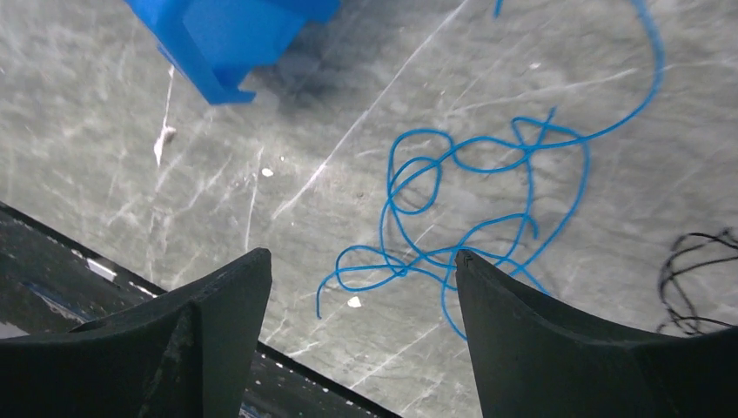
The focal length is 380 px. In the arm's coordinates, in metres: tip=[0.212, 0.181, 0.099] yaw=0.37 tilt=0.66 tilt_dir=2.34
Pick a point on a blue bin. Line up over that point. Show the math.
Blue bin: at (221, 37)
Going straight down, the gripper lands at: (409, 201)
Error right in the image ≈ -0.063 m
Error up in the image ≈ 0.084 m
Image right, in the arm's axes = (cos(yaw), sin(yaw)) = (cos(0.37), sin(0.37)) = (0.932, 0.362)
Image up, in the arm's axes = (-sin(yaw), cos(yaw)) = (-0.362, 0.932)
Move = error right × image right + error up × image up = -0.063 × (0.932, 0.362) + 0.084 × (-0.362, 0.932) = (-0.089, 0.055) m
Target = tip + move = (0.212, 0.181) + (-0.089, 0.055) = (0.123, 0.236) m
Length of the move = √((-0.089)² + 0.055²) = 0.105 m
Lined up before the move (within 0.02 m)? 0.105 ≥ 0.02, so no
